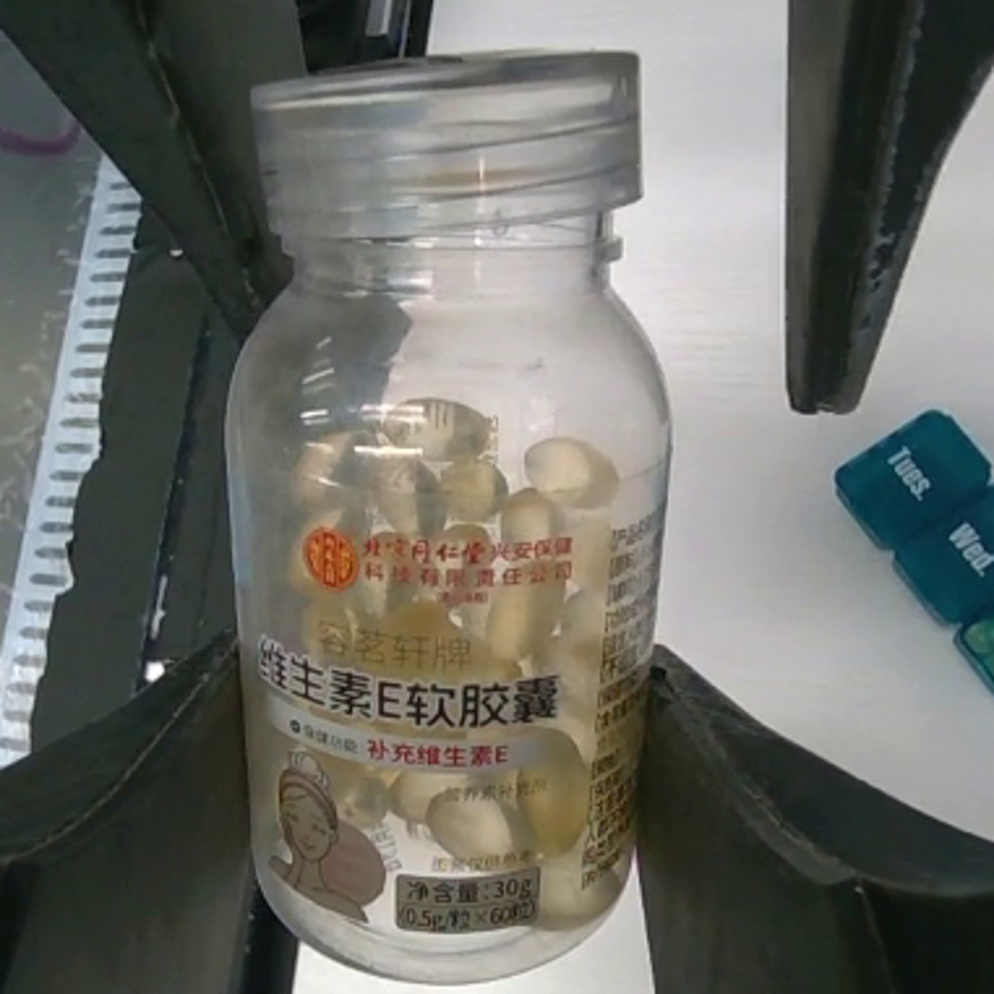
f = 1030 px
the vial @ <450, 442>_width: 48 mm
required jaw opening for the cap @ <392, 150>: 14 mm
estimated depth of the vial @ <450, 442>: 97 mm
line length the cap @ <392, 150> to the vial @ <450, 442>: 26 mm
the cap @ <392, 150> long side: 36 mm
